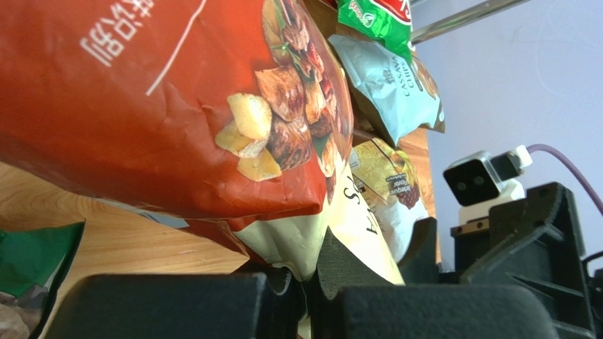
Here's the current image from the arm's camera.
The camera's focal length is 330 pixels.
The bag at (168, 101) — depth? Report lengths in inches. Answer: About 2.7 in.
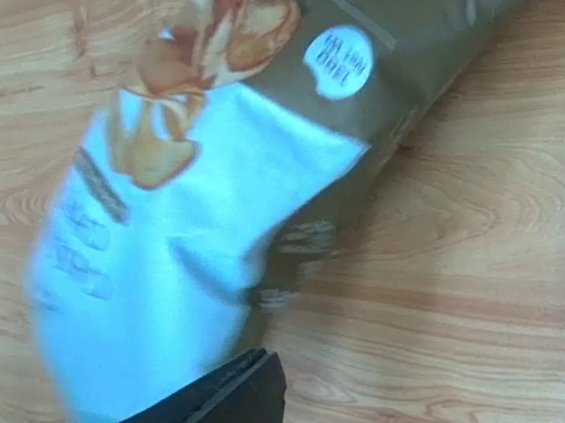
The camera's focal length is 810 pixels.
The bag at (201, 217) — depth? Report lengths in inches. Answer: About 13.7 in.
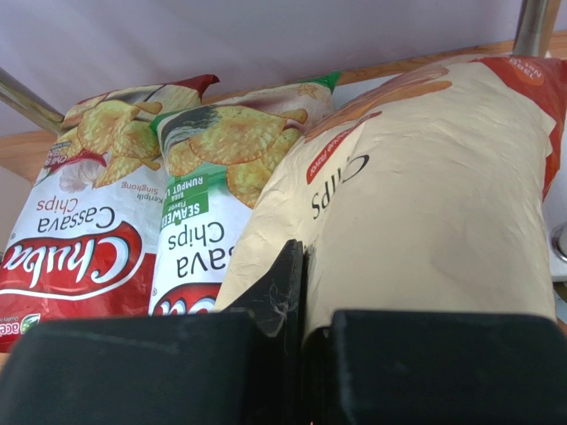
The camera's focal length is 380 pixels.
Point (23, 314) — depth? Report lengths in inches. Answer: About 12.3 in.
